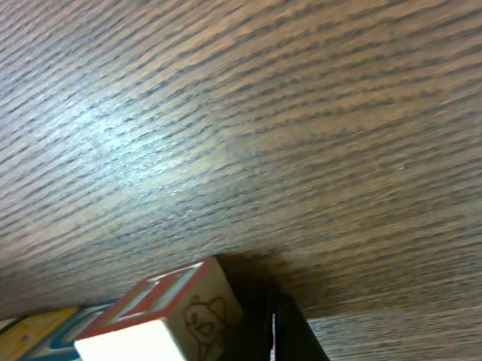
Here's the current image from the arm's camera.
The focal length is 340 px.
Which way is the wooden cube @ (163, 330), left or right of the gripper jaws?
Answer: left
